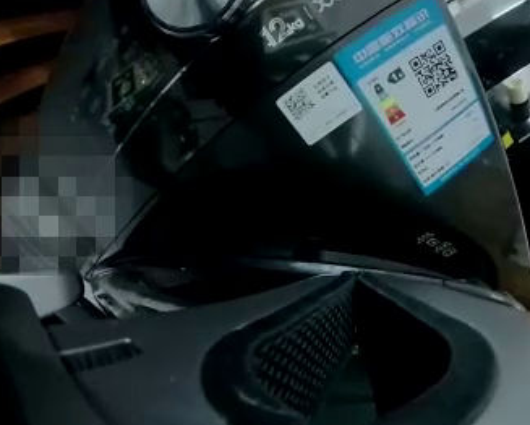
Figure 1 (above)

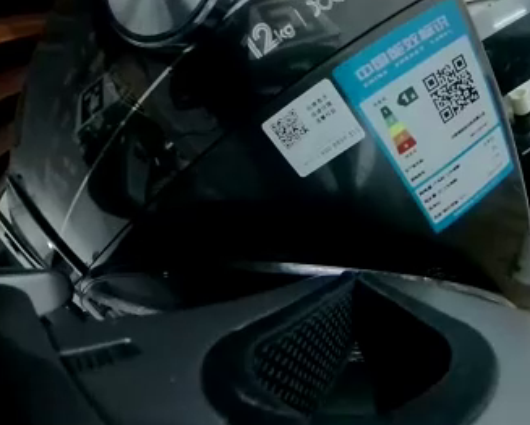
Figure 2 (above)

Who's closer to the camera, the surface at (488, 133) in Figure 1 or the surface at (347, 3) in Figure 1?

The surface at (347, 3) in Figure 1 is closer to the camera.

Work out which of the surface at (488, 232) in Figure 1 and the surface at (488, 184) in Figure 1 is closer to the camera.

That's the surface at (488, 184) in Figure 1.

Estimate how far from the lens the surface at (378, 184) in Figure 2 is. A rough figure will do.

The surface at (378, 184) in Figure 2 sits about 12 cm away.

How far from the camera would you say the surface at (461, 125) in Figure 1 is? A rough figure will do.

About 11 cm from the camera.

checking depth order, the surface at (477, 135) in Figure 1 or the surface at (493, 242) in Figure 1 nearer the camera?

Should be the surface at (477, 135) in Figure 1.

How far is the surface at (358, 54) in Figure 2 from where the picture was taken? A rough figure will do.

8 cm.

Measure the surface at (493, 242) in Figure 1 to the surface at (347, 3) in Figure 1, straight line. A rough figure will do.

That's roughly 24 cm.

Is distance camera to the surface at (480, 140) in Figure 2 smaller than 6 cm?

No

